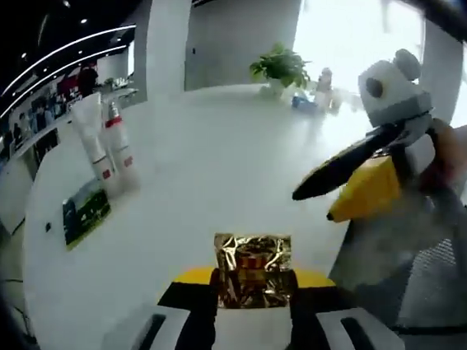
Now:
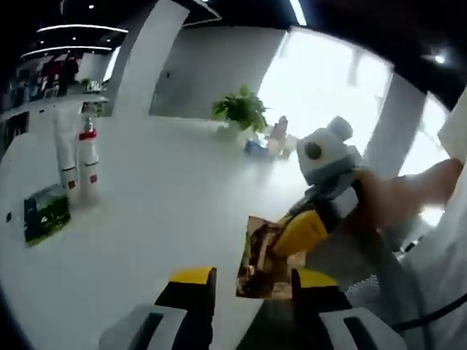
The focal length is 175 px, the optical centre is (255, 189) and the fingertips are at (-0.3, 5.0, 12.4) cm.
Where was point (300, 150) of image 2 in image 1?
[361, 87]
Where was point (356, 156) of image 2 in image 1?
[428, 96]
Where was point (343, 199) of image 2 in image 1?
[420, 148]
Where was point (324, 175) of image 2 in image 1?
[391, 116]
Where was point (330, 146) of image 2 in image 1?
[395, 82]
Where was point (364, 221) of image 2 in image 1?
[438, 174]
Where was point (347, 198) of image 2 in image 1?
[423, 147]
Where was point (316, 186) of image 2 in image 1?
[381, 128]
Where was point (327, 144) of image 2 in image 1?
[391, 79]
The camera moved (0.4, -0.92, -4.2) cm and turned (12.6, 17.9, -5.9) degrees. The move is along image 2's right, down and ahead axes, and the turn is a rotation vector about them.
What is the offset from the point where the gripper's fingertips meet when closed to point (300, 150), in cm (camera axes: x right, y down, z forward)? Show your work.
Same point in image 1: (361, 87)
Lens distortion: too large to triangulate
Estimated depth ≈ 20.6 cm
Right of the camera ≈ 5.5 cm
Down from the camera ≈ -4.9 cm
Offset = (right, down, depth) − fingertips = (5.5, -4.9, 20.6) − (-0.3, 5.0, 12.4) = (5.8, -9.9, 8.2) cm
Would closing now pinch that exact spot? no
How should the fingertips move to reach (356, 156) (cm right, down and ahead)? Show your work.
Same point in image 1: (428, 96)
Lens distortion: too large to triangulate
Estimated depth ≈ 18.7 cm
Right of the camera ≈ 12.4 cm
Down from the camera ≈ -4.2 cm
Offset = (right, down, depth) − fingertips = (12.4, -4.2, 18.7) − (-0.3, 5.0, 12.4) = (12.7, -9.2, 6.3) cm
Would closing now pinch that exact spot? no
